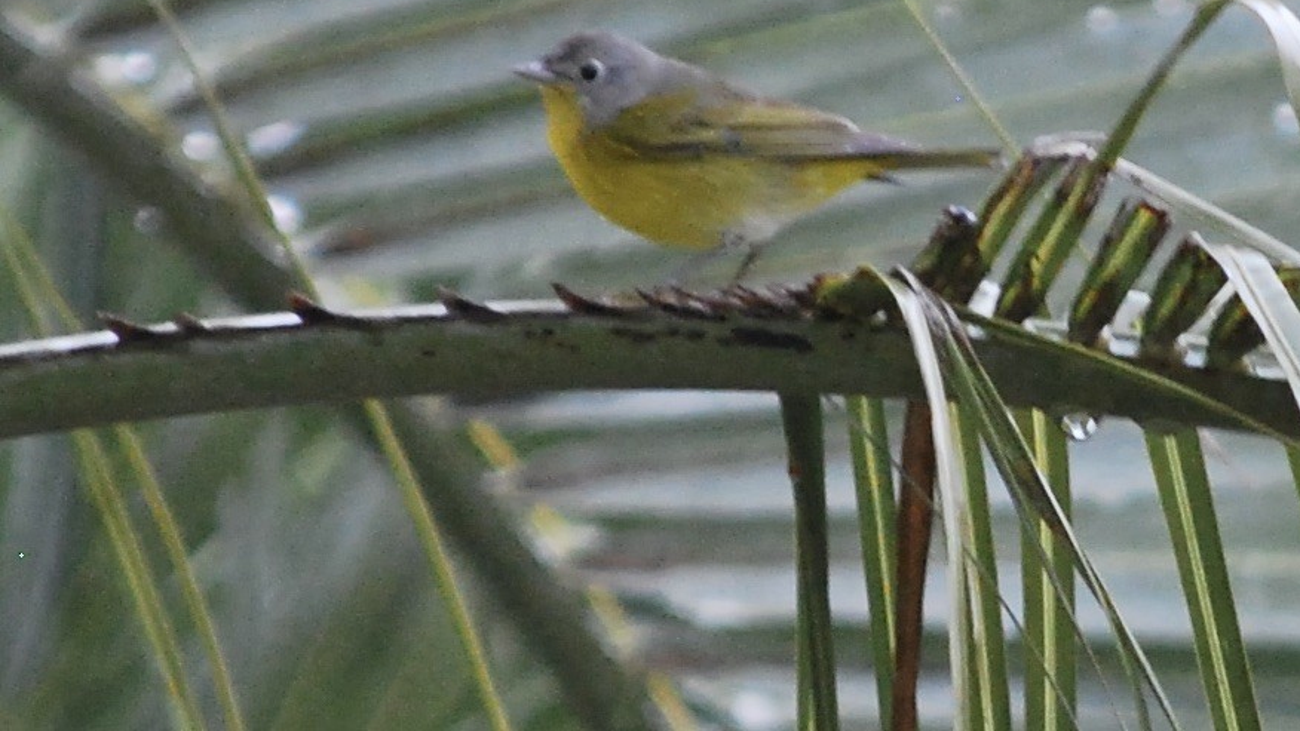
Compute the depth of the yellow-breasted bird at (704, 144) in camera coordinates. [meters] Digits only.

0.78

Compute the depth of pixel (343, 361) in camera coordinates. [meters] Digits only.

0.43

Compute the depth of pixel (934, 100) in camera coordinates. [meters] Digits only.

0.59

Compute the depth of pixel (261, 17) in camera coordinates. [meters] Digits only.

0.58

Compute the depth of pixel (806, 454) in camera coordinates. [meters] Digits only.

0.43

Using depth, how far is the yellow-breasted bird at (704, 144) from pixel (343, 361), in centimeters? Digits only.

35

